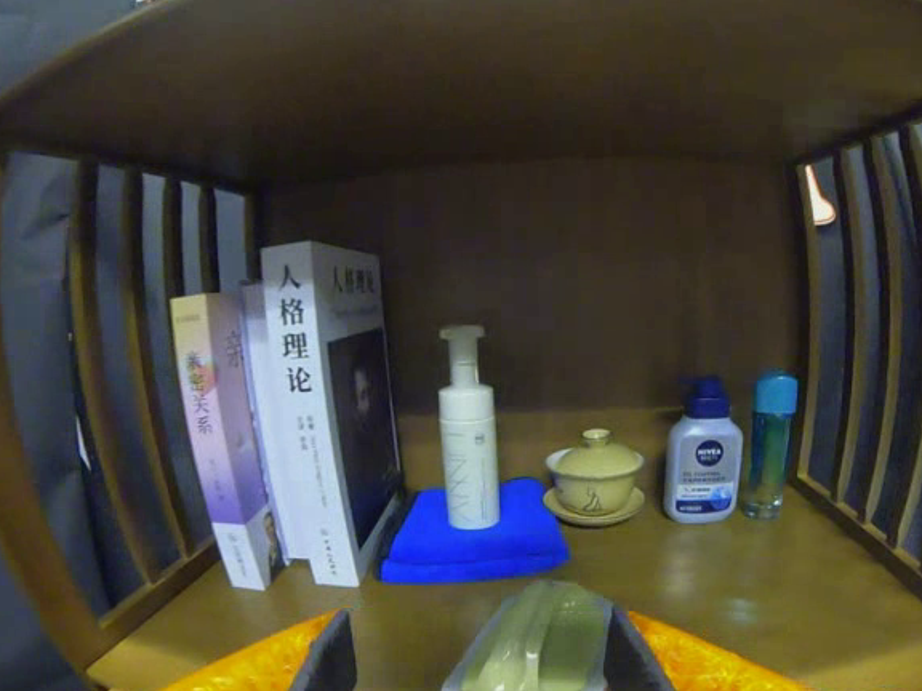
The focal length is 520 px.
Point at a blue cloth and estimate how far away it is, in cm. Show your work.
Location: (521, 547)
Edge pixels: (390, 542), (557, 523)
Apparent size = √((557 - 390)² + (542 - 523)²) = 168 px
Actual size ≈ 12.4 cm
Depth = focal length × actual size / apparent size = 520 × 12.4 / 168 = 38.4 cm
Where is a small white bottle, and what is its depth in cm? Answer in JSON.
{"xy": [465, 395], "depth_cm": 38.4}
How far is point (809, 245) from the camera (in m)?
0.391
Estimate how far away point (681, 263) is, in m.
0.438
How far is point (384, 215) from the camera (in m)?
0.450
